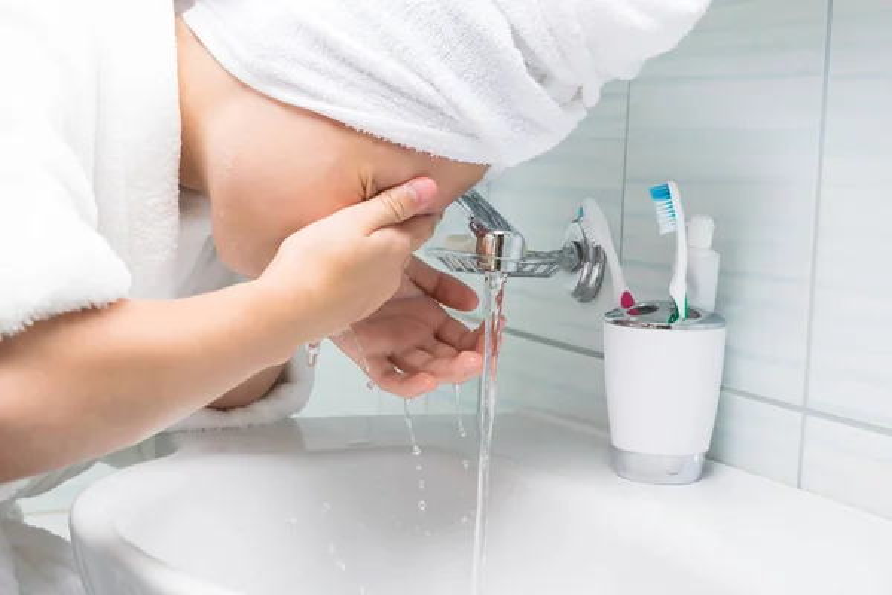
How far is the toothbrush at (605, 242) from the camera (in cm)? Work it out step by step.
Edges: (585, 199), (628, 309)
True size across the view ≈ 10.2 cm
Size in the image = √((628 − 585)² + (309 − 199)²) = 118 px
Focal length ≈ 1030 px
Distance from the camera = focal length × true size ÷ size in the image = 1030 × 10.2 ÷ 118 = 89.0 cm
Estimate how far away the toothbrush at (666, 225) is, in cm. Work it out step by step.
Edges: (663, 183), (685, 319)
True size across the view ≈ 10.7 cm
Size in the image = √((685 − 663)² + (319 − 183)²) = 138 px
Distance from the camera = focal length × true size ÷ size in the image = 1030 × 10.7 ÷ 138 = 79.9 cm
